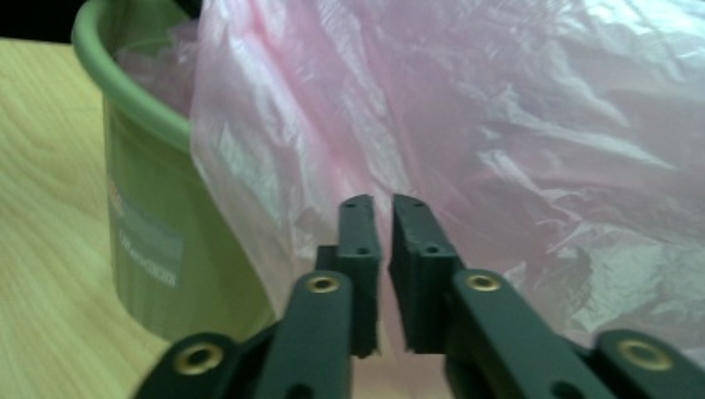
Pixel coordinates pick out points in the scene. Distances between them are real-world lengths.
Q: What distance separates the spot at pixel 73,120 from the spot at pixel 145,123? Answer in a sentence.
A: The vector from the spot at pixel 73,120 to the spot at pixel 145,123 has a length of 33.7 centimeters.
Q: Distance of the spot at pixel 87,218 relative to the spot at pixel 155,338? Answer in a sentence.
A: The actual distance between the spot at pixel 155,338 and the spot at pixel 87,218 is close to 13.0 centimeters.
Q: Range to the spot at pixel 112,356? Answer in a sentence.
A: In camera coordinates, the spot at pixel 112,356 has a depth of 24.6 centimeters.
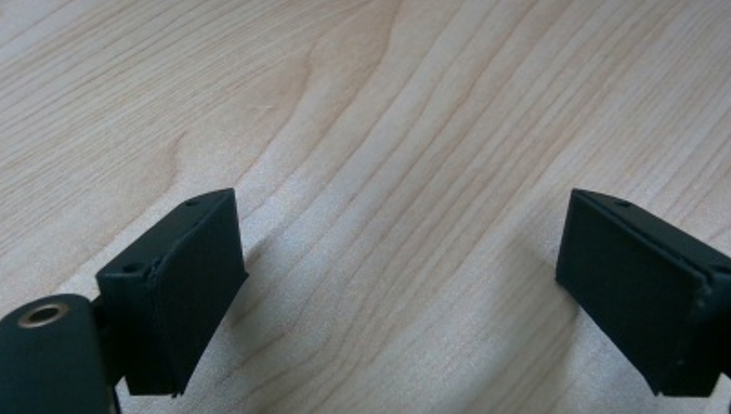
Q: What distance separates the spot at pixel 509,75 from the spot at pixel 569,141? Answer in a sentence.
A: The vector from the spot at pixel 509,75 to the spot at pixel 569,141 has a length of 3.0 centimeters.
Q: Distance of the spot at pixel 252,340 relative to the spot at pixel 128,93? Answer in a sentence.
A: The actual distance between the spot at pixel 128,93 and the spot at pixel 252,340 is close to 9.2 centimeters.
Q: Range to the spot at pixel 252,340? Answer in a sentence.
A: In camera coordinates, the spot at pixel 252,340 has a depth of 9.6 centimeters.
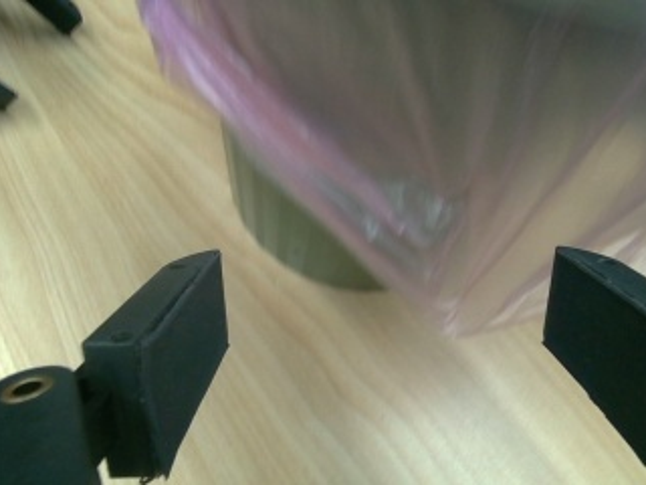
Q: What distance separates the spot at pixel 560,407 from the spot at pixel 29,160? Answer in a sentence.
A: The vector from the spot at pixel 560,407 to the spot at pixel 29,160 has a length of 33.5 centimeters.
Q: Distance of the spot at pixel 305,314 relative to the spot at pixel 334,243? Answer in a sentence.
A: The actual distance between the spot at pixel 334,243 and the spot at pixel 305,314 is close to 5.2 centimeters.
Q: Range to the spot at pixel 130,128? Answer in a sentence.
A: In camera coordinates, the spot at pixel 130,128 has a depth of 28.7 centimeters.
